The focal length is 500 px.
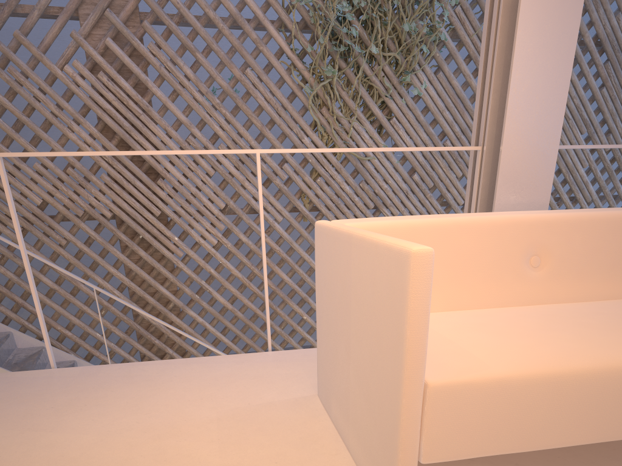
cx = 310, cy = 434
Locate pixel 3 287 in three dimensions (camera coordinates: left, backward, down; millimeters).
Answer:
(1442, -2347, -685)

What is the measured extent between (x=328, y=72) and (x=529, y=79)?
5.06 feet

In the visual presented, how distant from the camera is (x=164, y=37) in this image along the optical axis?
2181 millimetres

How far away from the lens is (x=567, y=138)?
114 inches

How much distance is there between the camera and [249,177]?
8.06 feet

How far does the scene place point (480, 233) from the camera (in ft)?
2.88

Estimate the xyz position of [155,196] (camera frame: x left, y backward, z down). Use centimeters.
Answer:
(74, -237, -113)

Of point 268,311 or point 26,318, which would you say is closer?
point 268,311

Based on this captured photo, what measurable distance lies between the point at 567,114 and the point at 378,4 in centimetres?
126

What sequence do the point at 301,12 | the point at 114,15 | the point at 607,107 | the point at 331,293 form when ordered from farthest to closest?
the point at 607,107 → the point at 301,12 → the point at 114,15 → the point at 331,293

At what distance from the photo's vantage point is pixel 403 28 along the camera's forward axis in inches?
93.9

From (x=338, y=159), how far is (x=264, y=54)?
0.56 meters

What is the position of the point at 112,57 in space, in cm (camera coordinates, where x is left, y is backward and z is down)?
(86, -218, -164)

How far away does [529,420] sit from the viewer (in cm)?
61

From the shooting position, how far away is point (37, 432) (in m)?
0.94

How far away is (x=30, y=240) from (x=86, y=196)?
175 centimetres

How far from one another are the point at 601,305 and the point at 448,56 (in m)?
2.43

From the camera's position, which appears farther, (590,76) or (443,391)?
(590,76)

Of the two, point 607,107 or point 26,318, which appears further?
point 26,318

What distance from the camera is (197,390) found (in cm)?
112

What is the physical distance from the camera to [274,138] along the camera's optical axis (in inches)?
95.3

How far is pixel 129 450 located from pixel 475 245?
706mm

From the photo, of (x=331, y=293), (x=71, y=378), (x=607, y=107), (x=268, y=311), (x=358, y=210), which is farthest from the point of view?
(x=607, y=107)
